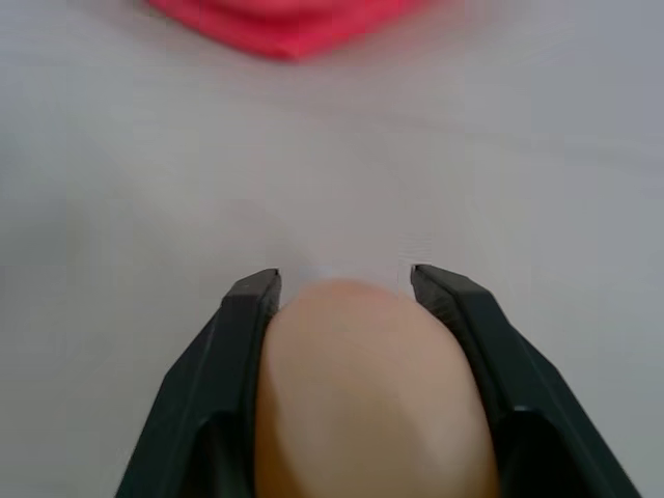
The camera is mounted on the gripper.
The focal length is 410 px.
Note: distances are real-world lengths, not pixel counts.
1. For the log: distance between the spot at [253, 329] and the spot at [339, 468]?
2.5 cm
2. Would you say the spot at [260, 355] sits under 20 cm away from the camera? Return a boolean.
True
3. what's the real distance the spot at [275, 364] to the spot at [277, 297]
2.3 cm
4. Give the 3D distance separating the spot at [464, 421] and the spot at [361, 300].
2.4 cm
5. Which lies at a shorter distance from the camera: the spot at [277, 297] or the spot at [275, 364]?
The spot at [275, 364]
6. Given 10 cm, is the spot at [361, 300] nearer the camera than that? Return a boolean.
True
